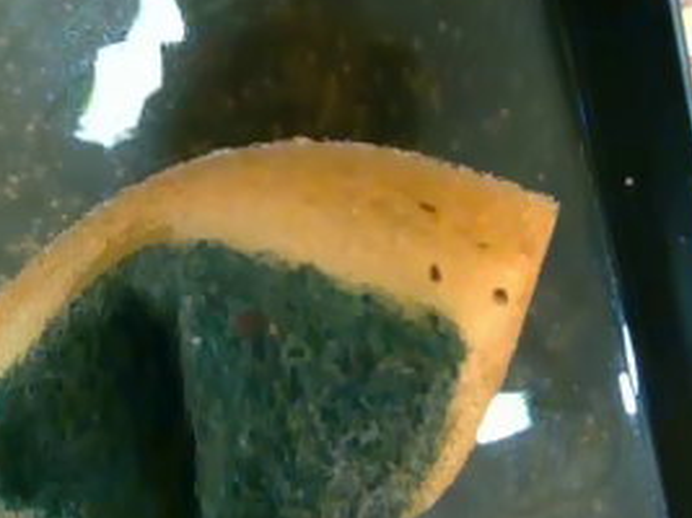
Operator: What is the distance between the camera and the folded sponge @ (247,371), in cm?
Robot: 6.8 cm
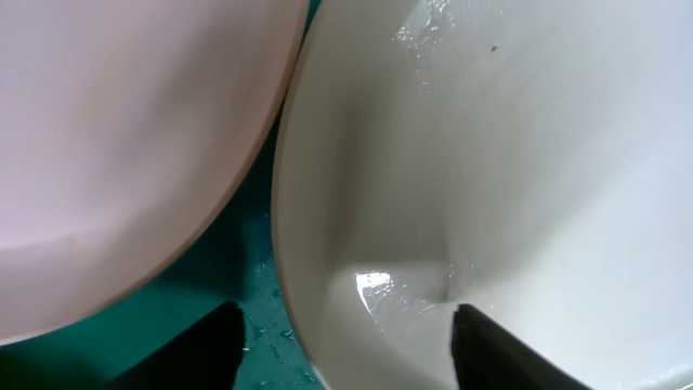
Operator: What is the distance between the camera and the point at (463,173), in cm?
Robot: 9.4 cm
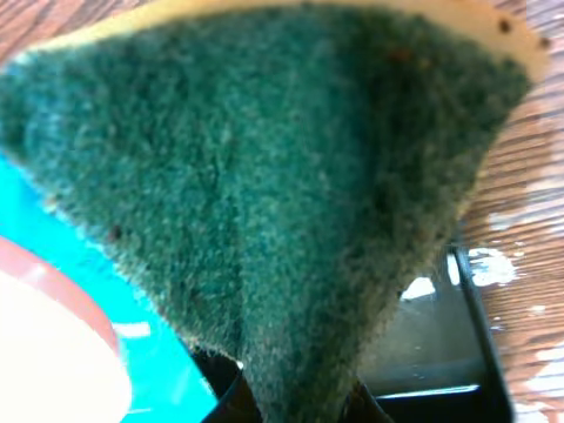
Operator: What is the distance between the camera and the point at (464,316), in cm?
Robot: 22.7 cm
